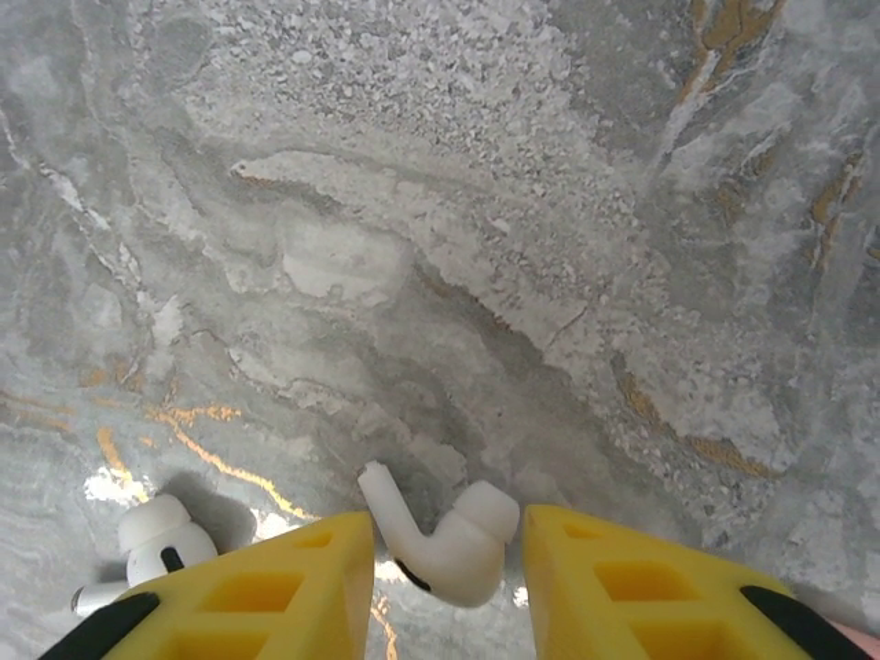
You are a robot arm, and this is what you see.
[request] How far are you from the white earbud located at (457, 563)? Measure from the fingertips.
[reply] 0.3 in
